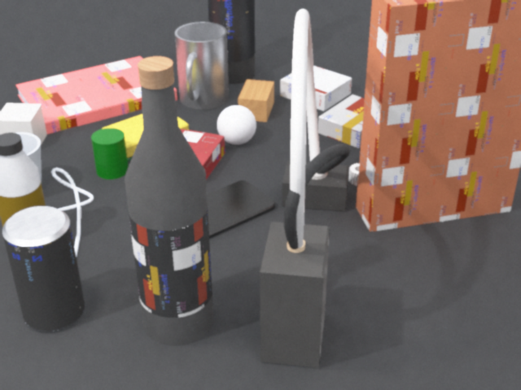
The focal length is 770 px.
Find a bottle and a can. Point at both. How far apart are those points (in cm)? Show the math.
Bottle: pixel (168, 217), depth ≈ 71.0 cm
Can: pixel (44, 267), depth ≈ 76.9 cm
Gap across the image ≈ 14.1 cm
Depth gap = 76.9 − 71.0 = 5.9 cm
Total distance = √(gap across the image² + depth gap²) = √(14.1² + 5.9²) = 15.3 cm
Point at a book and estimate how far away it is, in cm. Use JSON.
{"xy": [86, 94], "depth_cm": 123.3}
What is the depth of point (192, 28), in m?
1.230
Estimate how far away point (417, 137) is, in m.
0.897
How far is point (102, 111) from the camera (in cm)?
119.7
